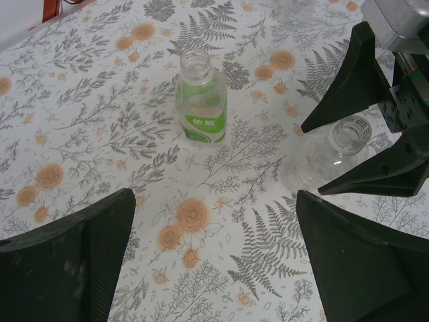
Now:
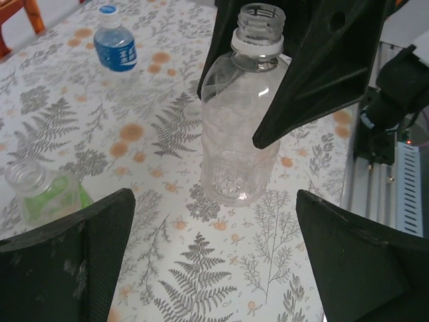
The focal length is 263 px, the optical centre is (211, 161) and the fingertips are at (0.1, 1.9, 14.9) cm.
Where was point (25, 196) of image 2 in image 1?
[184, 82]
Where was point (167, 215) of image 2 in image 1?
[285, 155]
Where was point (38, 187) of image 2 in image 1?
[198, 80]
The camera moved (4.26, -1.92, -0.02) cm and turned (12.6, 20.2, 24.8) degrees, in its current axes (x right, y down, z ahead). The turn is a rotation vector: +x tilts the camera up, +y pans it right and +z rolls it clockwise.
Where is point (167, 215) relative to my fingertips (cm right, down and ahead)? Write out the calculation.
Same point in image 1: (285, 155)
Lens distortion: small
Corrected for the turn = (285, 155) rotated by (-12.6, -20.2, -24.8) degrees = (196, 201)
Disparity in x = 196 - 167 = 29 px
Pixels from centre = 196 - 211 = -15 px
Depth = (focal length * move right - pixels from centre * move ahead) / disparity = (263 * 4.26 - (-15) * (-0.02)) / 29 = (1120.38 - 0.3) / 29 = 1120.08 / 29 = 38.6 cm
Right of the camera = (x - centre x) * depth / focal length = (167 - 211) * 38.6 / 263 = -6.5 cm
Down from the camera = (y - centre y) * depth / focal length = (215 - 161) * 38.6 / 263 = 7.9 cm
From the fingertips = (right, down, depth) - fingertips = (-6.5, 7.9, 38.6) - (0.1, 1.9, 14.9) = (-6.6, 6.0, 23.7) cm
Would the fingertips close on that exact spot? no
